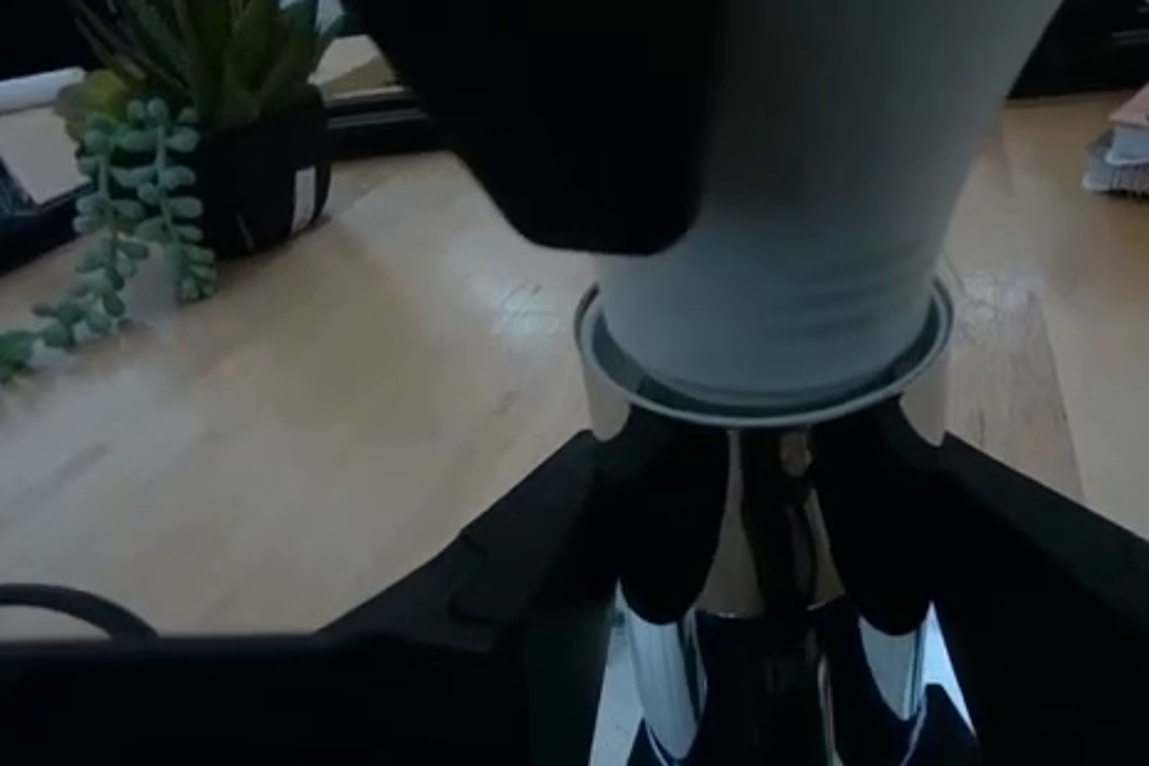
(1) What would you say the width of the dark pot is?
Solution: Approximately 5.7 centimeters.
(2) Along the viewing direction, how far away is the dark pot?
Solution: Approximately 32.6 centimeters.
